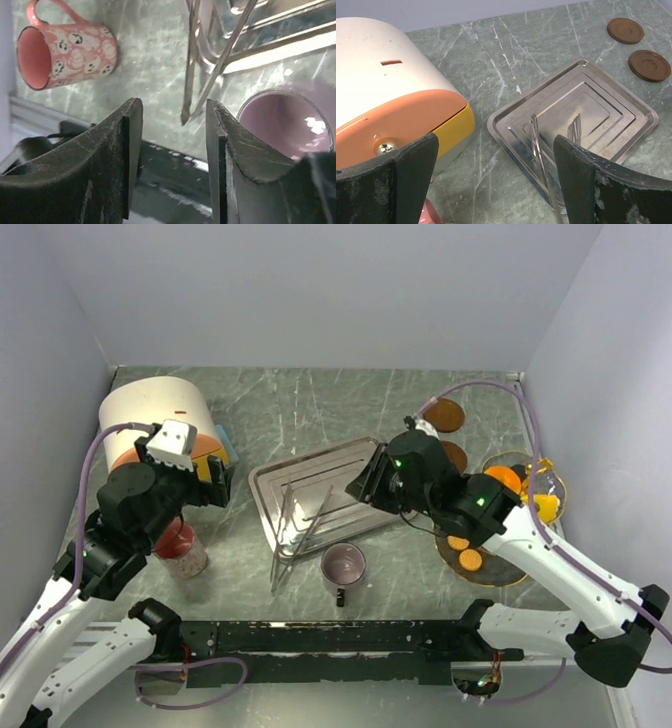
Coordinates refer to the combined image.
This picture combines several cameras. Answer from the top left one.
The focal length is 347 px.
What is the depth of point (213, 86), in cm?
43.5
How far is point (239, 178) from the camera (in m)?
0.067
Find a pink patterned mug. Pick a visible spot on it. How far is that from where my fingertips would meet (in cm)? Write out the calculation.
Where the fingertips would meet: at (173, 109), depth ≈ 14.9 cm
Pink patterned mug: at (70, 54), depth ≈ 45.9 cm
Forward = object depth − fingertip depth = 45.9 − 14.9 = 31.0 cm
Right of the fingertips ≈ -14.9 cm
Down from the fingertips ≈ -3.3 cm
Distance = √(forward² + right² + down²) = √(31.0² + (-14.9)² + (-3.3)²) = 34.6 cm
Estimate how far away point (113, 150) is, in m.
0.092
